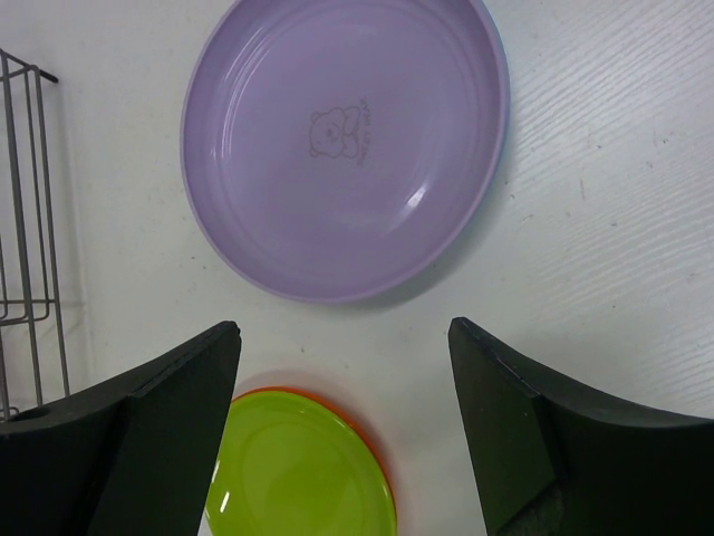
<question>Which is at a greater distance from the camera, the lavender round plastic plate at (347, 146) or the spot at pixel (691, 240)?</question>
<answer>lavender round plastic plate at (347, 146)</answer>
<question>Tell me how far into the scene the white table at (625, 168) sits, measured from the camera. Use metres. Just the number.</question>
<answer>0.217</answer>
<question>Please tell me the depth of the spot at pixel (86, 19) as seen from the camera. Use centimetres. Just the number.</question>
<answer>35.3</answer>
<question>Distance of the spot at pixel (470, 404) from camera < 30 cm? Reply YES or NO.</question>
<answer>YES</answer>
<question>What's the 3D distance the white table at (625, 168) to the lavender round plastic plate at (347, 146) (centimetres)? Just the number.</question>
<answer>14.9</answer>
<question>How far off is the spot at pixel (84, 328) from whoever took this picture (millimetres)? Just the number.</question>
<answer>381</answer>
